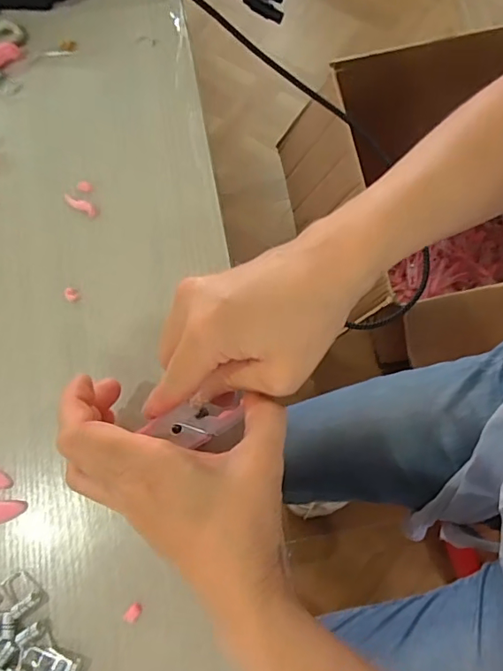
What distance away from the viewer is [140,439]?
24.2 cm

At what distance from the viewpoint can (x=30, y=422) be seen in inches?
12.69

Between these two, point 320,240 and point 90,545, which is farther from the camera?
point 90,545

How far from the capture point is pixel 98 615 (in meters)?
0.279

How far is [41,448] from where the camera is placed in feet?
1.032

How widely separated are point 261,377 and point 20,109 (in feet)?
0.948

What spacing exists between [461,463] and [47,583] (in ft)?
1.129

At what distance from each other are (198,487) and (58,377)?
0.472 ft

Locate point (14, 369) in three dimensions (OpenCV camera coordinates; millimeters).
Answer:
(-146, 23, 335)

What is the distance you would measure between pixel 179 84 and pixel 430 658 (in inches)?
16.71

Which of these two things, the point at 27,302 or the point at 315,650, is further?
the point at 27,302

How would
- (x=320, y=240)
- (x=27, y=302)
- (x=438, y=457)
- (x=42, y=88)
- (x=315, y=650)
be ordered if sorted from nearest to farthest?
1. (x=315, y=650)
2. (x=320, y=240)
3. (x=27, y=302)
4. (x=42, y=88)
5. (x=438, y=457)

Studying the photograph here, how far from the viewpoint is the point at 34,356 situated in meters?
0.336

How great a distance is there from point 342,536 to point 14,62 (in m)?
0.861

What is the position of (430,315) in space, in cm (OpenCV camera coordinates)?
(23.5, -2.4, 64.3)

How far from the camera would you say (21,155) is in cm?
38.4

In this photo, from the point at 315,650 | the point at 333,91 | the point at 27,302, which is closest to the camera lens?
the point at 315,650

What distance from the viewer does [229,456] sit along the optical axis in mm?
241

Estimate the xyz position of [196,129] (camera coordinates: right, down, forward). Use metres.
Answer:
(-0.034, -0.134, 0.353)

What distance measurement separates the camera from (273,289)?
0.769ft

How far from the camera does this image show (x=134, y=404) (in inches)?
12.14

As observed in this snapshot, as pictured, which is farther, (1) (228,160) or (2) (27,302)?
(1) (228,160)
